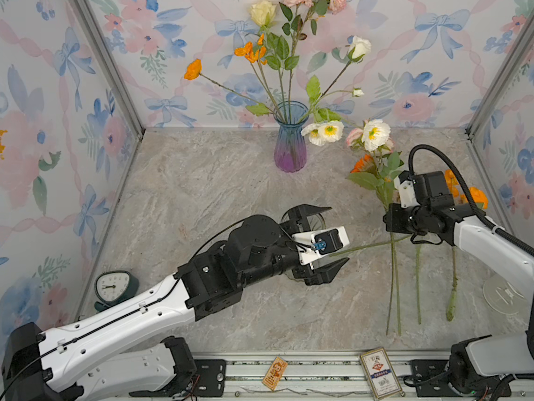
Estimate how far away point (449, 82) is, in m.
1.120
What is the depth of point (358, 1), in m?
0.930
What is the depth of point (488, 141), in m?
1.194
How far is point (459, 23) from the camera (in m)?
0.970
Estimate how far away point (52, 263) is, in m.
0.811
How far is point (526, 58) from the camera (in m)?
1.003
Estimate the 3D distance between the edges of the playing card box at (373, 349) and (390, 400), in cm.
9.8
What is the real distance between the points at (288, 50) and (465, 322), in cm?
81.1
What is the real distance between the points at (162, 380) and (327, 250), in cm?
38.8
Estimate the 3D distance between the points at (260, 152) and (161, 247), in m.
0.432
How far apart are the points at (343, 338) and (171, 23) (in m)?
0.928
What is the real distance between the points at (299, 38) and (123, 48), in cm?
52.3
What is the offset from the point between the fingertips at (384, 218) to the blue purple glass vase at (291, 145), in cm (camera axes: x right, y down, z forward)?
-24.0, -19.7, 13.7
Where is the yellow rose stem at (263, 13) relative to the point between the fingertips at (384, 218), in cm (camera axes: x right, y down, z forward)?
-31.3, -52.5, -1.6
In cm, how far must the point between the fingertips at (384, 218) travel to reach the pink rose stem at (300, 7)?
58.8
